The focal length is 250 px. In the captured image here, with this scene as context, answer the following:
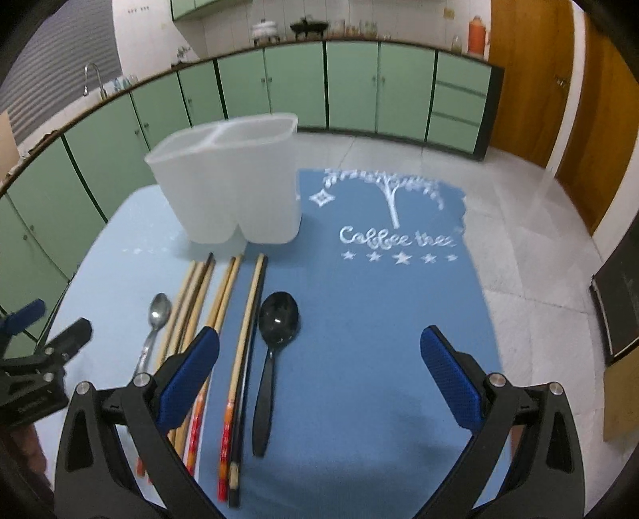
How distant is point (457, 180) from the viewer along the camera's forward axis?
1.266 m

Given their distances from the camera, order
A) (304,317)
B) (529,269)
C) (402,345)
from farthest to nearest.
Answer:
(529,269) → (304,317) → (402,345)

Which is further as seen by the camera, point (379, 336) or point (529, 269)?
point (529, 269)

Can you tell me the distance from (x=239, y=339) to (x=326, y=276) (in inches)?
3.95

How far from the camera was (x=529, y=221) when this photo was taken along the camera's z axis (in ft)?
3.395

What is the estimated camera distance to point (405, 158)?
142.5 centimetres

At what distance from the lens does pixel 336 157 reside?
1.439m

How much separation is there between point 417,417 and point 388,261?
152 mm

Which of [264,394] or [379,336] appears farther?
[379,336]

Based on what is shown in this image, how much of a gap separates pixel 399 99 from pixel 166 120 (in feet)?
5.191

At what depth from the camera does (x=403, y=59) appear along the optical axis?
3.574 ft

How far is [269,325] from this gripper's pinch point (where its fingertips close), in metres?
0.076

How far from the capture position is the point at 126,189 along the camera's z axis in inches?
43.65

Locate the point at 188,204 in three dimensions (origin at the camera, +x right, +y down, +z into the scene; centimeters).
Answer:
(-13.6, -5.8, 22.1)

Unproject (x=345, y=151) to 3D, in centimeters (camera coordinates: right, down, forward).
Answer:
(16.5, -72.5, 149.9)

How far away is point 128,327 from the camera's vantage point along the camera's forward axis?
0.201m

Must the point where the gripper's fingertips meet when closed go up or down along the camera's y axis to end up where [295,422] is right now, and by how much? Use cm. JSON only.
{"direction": "down", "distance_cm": 8.2}

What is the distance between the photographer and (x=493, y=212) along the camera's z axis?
1.079 metres

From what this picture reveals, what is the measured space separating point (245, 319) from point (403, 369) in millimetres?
140

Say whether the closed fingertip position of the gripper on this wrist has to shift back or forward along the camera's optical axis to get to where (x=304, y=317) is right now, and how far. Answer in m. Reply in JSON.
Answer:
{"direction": "forward", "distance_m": 0.080}

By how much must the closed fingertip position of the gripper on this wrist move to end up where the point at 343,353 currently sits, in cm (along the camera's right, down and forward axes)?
(1.7, 3.7, 5.7)

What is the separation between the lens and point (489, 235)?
972 millimetres

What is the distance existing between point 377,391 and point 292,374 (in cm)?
6.7

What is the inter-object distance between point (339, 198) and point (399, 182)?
0.324 feet

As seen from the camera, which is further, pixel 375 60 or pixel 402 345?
pixel 375 60

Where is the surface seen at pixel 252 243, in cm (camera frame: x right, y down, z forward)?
(-7.7, -2.0, 26.9)

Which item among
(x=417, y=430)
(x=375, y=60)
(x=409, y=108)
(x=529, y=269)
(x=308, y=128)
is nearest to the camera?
(x=417, y=430)
